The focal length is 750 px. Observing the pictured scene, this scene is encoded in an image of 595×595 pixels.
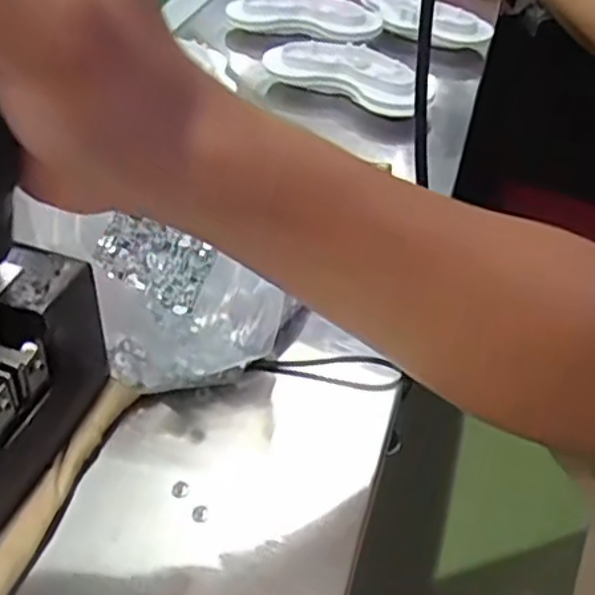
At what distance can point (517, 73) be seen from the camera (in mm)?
1170

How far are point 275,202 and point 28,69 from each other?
0.302 ft

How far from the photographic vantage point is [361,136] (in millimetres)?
636

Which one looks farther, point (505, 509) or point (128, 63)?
point (505, 509)

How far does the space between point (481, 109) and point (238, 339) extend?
1070 mm

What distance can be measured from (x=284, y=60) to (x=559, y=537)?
0.473 metres

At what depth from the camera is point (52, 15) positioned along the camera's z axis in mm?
155

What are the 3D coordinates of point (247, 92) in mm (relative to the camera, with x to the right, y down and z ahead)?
(-44, -183, 661)

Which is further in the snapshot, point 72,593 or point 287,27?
point 287,27

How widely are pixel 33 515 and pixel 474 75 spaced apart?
58.6 cm

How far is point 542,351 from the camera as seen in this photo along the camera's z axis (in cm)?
29.4

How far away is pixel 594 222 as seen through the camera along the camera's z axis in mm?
1008

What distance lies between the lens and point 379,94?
23.79 inches

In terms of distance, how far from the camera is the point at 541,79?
3.861ft

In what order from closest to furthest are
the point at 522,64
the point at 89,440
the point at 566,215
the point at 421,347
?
the point at 421,347 < the point at 89,440 < the point at 566,215 < the point at 522,64

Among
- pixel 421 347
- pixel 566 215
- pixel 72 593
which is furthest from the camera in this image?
pixel 566 215

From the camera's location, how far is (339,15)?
72.3 centimetres

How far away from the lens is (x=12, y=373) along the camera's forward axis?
0.979ft

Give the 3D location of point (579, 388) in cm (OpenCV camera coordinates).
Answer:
(11.2, 3.6, 29.9)

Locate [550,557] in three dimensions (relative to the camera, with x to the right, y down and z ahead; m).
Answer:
(0.220, 0.225, 0.662)

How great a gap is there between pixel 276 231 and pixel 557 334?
4.86 inches

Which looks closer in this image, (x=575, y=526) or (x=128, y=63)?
(x=128, y=63)

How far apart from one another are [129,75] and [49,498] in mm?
218
